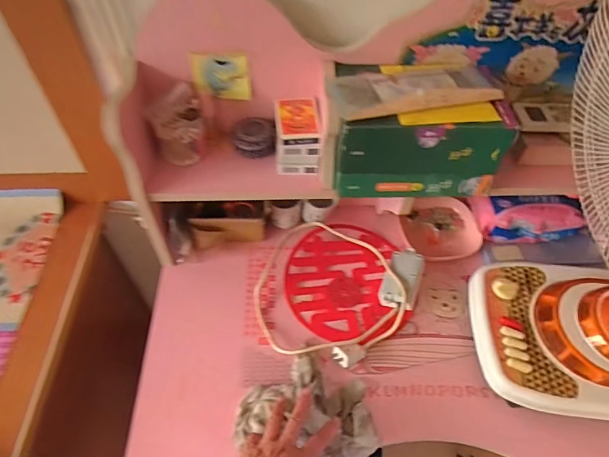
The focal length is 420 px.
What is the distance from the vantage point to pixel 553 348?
595mm

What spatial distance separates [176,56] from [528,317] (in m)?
0.632

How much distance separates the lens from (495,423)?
599mm

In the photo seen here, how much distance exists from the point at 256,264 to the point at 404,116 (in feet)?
1.219

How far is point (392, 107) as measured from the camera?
50.5 cm

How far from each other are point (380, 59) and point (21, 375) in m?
0.696

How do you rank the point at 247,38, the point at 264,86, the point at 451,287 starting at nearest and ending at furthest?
the point at 247,38 < the point at 264,86 < the point at 451,287

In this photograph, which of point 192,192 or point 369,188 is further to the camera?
point 192,192

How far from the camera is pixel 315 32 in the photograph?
0.544 metres

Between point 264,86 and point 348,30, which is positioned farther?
point 264,86

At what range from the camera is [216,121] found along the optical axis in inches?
24.46

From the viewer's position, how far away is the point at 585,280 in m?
0.663

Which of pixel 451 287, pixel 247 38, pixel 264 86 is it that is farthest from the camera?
pixel 451 287

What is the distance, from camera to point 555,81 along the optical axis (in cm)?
61.8

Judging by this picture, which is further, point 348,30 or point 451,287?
point 451,287

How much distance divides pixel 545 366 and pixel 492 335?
7.8 cm

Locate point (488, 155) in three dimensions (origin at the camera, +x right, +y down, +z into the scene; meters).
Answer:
(0.237, -0.094, 0.536)

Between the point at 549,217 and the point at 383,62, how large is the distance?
0.398 m

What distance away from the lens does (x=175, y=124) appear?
0.577 m

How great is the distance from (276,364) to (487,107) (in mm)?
457

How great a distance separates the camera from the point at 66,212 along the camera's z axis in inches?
31.08

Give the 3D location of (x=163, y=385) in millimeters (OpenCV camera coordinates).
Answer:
(-204, 228, 602)

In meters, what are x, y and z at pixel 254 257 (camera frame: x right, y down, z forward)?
(-0.089, 0.052, 0.741)
